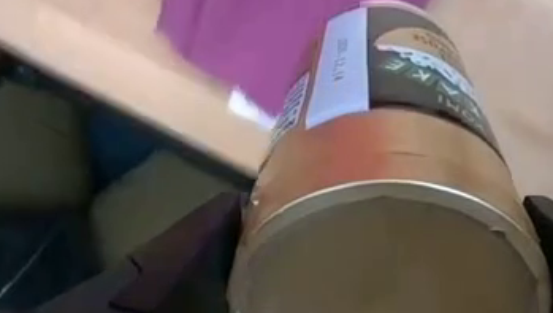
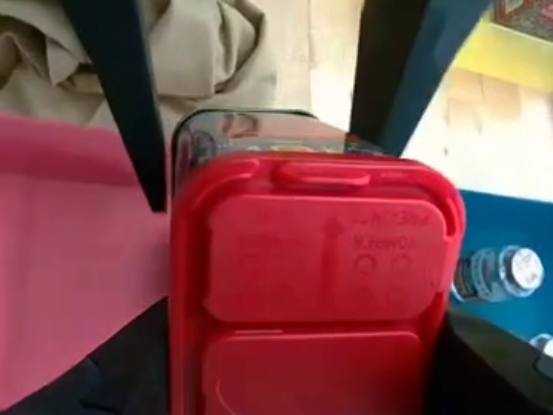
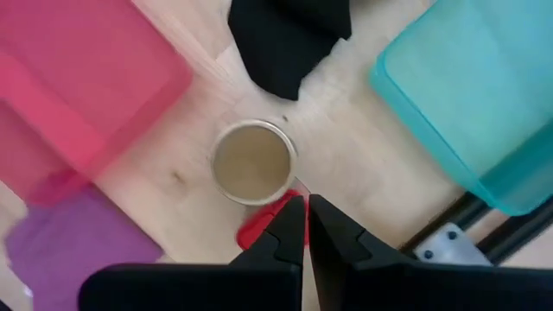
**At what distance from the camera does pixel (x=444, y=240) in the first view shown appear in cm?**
8.5

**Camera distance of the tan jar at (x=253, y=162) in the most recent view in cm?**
18.6

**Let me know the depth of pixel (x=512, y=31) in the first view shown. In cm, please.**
25.4

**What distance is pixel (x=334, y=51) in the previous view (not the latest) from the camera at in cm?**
40.5

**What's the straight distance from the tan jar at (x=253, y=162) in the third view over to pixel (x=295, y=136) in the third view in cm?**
11.6

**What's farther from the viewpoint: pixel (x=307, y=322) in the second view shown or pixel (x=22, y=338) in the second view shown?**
pixel (x=22, y=338) in the second view shown

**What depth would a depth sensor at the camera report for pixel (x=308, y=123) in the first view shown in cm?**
10.4

